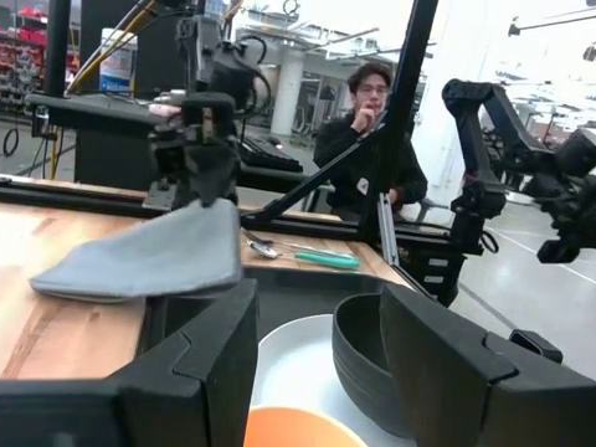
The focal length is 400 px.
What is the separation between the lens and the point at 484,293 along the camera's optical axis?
292.2 centimetres

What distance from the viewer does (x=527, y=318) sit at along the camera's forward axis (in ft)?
8.778

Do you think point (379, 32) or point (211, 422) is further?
point (379, 32)

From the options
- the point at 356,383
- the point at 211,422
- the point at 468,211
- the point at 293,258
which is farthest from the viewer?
the point at 468,211

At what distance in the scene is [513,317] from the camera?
2.660 m

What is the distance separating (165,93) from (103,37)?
13.77 inches

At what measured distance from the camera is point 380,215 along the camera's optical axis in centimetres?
82.2

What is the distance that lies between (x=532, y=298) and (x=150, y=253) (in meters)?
3.217

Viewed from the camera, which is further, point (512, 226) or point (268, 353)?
point (512, 226)

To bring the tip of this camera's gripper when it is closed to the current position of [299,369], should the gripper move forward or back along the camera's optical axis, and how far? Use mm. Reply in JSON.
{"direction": "forward", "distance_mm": 274}

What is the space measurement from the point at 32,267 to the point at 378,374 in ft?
1.445

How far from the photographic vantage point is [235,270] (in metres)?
0.444

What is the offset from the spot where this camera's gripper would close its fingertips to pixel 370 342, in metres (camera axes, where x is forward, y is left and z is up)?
(0.286, -0.065, -0.096)

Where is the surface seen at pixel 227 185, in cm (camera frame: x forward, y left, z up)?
(49.2, 8.6, 4.6)

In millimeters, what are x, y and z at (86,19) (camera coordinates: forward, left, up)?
(1578, 850, 820)

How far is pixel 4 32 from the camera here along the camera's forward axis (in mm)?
4048

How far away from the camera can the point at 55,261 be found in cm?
51.5

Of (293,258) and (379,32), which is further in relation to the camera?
(379,32)

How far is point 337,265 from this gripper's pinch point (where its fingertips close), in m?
0.584

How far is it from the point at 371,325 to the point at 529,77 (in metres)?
5.341

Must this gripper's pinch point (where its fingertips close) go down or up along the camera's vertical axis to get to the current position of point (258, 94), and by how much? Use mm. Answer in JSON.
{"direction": "up", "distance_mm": 187}

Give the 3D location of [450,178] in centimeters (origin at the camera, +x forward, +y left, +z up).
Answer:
(379.3, -141.5, 42.1)

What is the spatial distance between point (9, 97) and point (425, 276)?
4953 mm

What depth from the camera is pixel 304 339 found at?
0.418 meters

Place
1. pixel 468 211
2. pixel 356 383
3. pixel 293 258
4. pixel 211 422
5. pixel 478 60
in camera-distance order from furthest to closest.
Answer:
1. pixel 478 60
2. pixel 468 211
3. pixel 293 258
4. pixel 356 383
5. pixel 211 422

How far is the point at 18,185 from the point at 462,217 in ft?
2.981

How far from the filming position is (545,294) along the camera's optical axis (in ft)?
10.232
